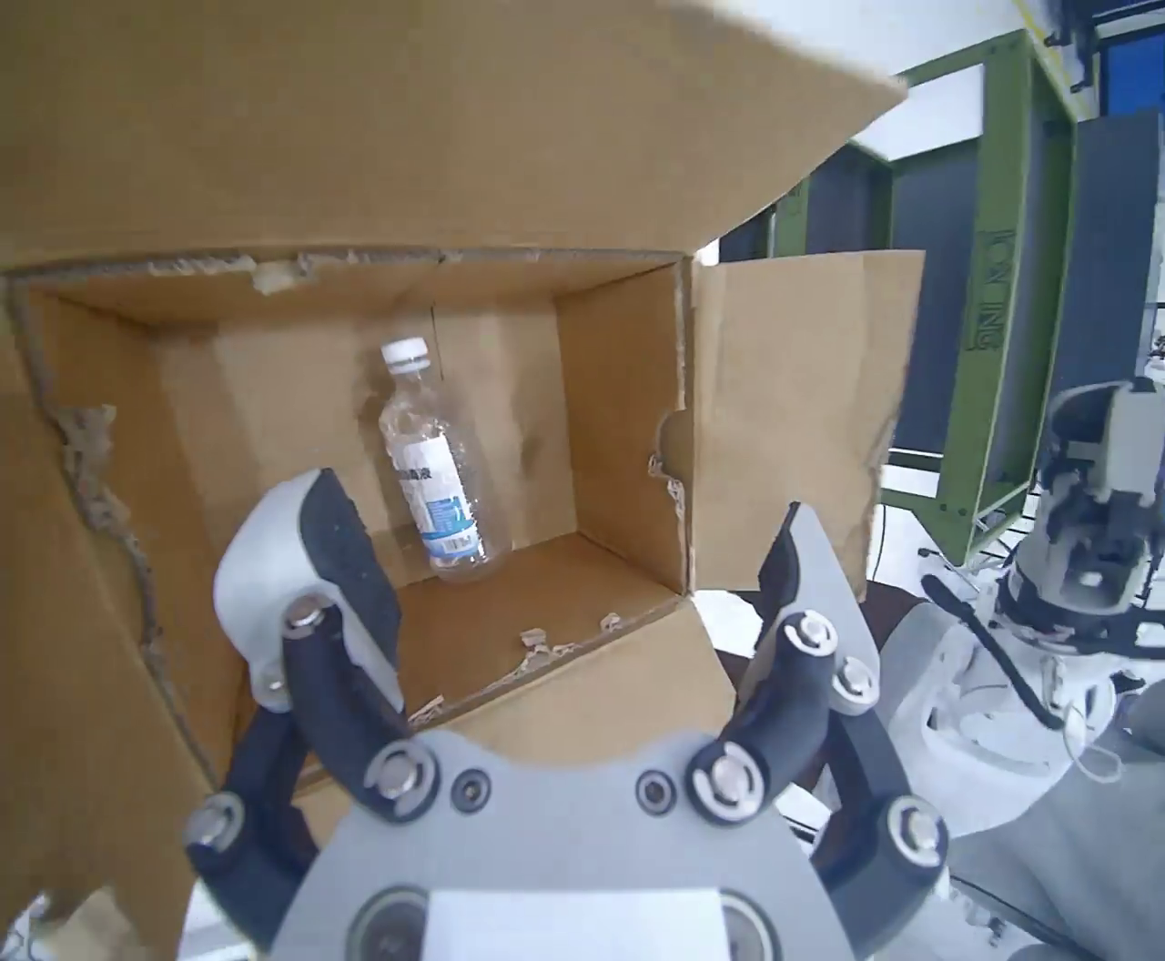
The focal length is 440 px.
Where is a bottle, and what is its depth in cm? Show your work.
Pixel: (434, 455)
Edge pixels: (392, 342), (480, 575)
Apparent size = sqrt((480 - 392)^2 + (575 - 342)^2) = 249 px
True size: about 18.3 cm
Depth = focal length * true size / apparent size = 440 * 18.3 / 249 = 32.3 cm
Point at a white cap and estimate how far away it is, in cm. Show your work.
Pixel: (406, 355)
Edge pixels: (384, 359), (427, 351)
Apparent size = sqrt((427 - 384)^2 + (359 - 351)^2) = 44 px
True size: about 2.9 cm
Depth = focal length * true size / apparent size = 440 * 2.9 / 44 = 29.0 cm
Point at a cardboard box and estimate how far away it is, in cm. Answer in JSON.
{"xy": [499, 181], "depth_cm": 14.9}
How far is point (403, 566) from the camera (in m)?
0.364
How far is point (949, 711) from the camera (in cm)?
29.9
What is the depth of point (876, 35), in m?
1.214
